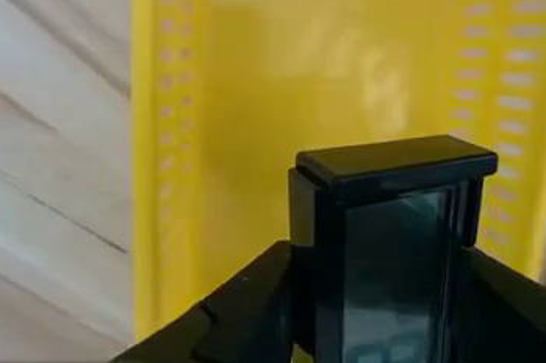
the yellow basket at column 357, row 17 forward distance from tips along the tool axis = 9 centimetres
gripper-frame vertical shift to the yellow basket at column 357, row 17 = up 5 centimetres
